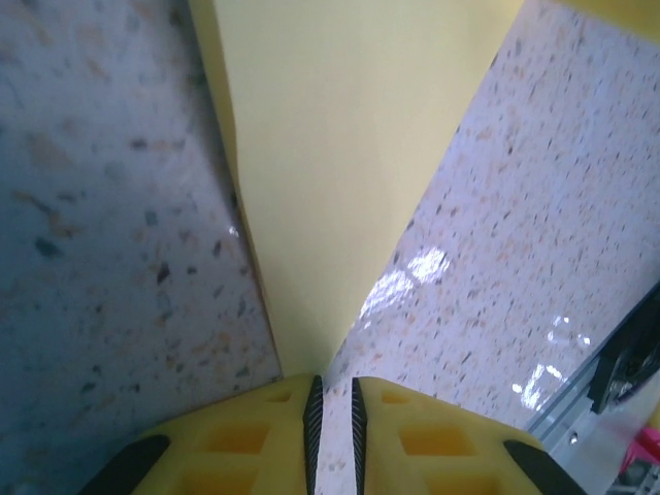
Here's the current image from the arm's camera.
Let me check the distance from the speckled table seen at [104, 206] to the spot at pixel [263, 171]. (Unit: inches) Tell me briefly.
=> Approximately 0.9 in.
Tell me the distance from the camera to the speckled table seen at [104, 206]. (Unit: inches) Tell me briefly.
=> Approximately 2.1 in.
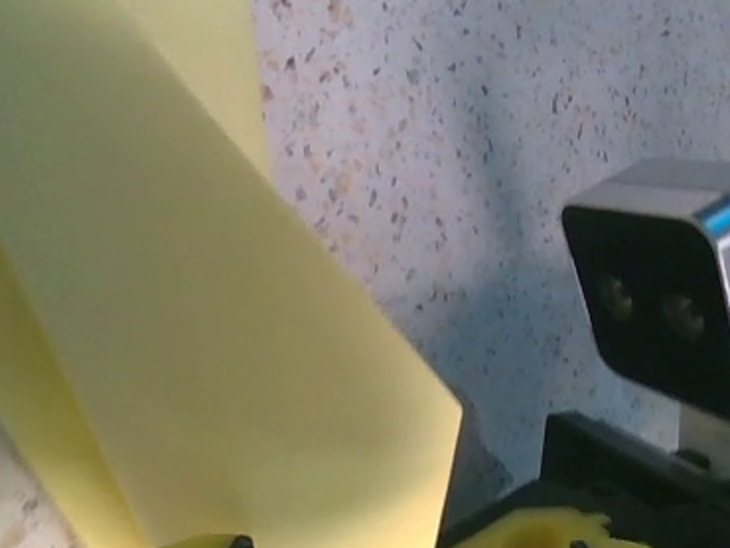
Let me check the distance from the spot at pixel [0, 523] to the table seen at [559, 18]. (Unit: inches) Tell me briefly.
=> Approximately 7.3 in.
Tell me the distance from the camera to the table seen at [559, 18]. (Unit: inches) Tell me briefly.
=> Approximately 8.5 in.
